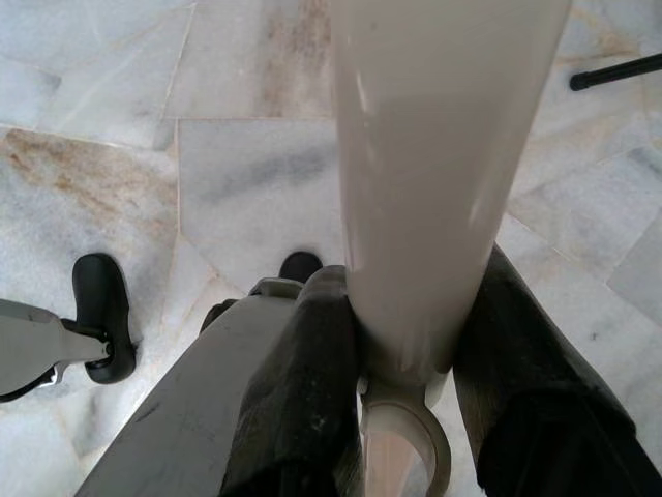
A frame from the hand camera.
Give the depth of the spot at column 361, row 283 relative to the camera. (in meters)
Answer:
Approximately 0.066 m
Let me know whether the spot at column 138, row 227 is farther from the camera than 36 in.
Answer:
No
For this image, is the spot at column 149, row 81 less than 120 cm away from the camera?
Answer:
Yes
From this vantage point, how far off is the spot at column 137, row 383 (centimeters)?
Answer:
Approximately 66.5 cm
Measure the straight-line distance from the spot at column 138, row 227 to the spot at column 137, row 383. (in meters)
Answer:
Approximately 0.249 m
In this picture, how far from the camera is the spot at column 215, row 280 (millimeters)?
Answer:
Approximately 655 mm
